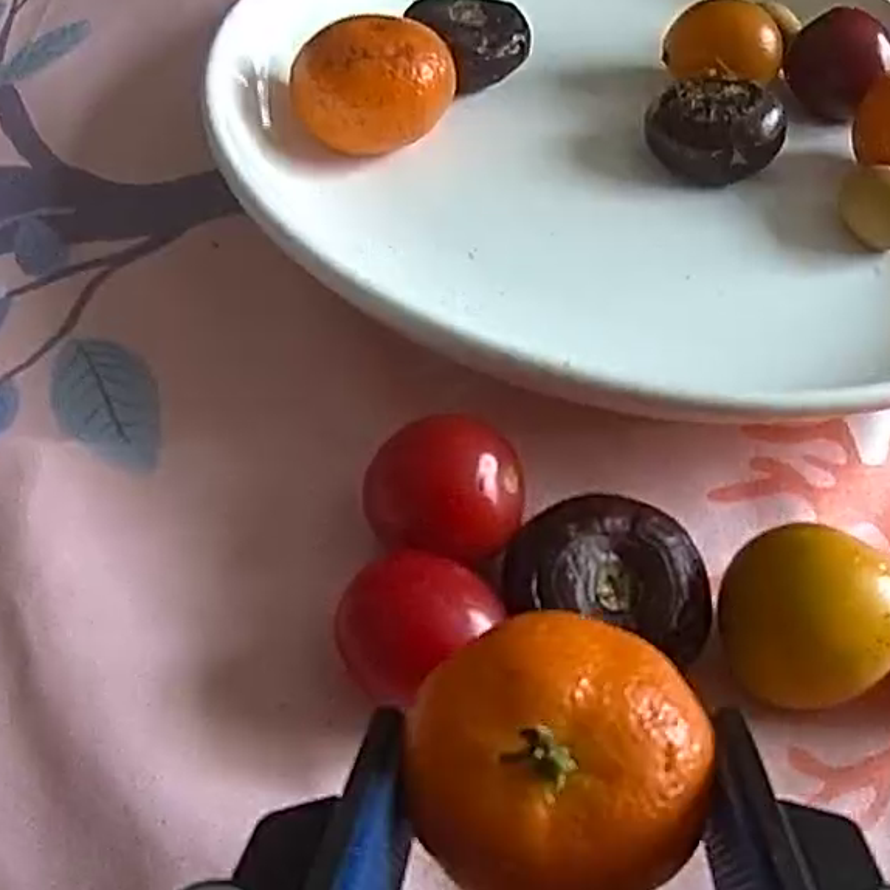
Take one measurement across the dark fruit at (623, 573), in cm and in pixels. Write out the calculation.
Actual size ≈ 3.9 cm
Edges: (513, 538), (711, 601)
Size in the image = √((711 − 513)² + (601 − 538)²) = 208 px
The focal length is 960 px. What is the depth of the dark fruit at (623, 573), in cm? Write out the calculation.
Distance = focal length × actual size ÷ size in the image = 960 × 3.9 ÷ 208 = 18.0 cm
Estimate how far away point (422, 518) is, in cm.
17.6
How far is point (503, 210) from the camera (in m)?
0.250
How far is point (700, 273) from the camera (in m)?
0.246
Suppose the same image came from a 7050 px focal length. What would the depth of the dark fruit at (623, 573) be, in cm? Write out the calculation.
Distance = focal length × actual size ÷ size in the image = 7050 × 3.9 ÷ 208 = 132.2 cm
